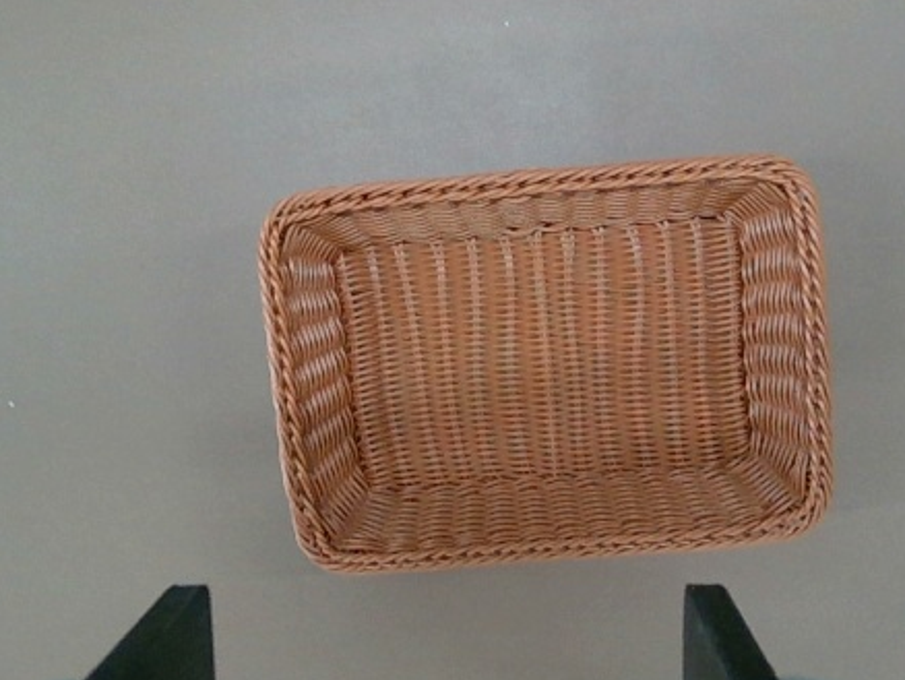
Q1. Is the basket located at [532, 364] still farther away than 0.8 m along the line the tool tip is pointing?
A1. no

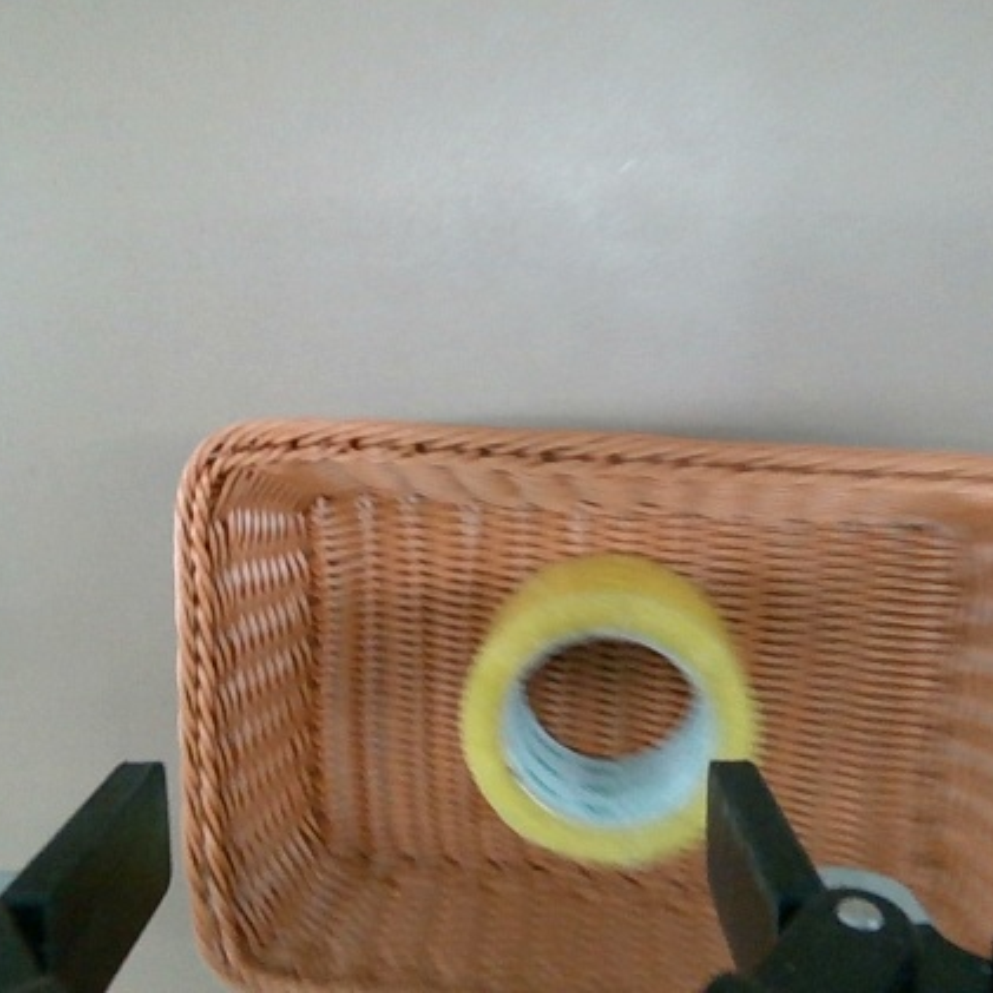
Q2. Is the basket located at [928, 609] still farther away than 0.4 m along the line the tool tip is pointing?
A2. no

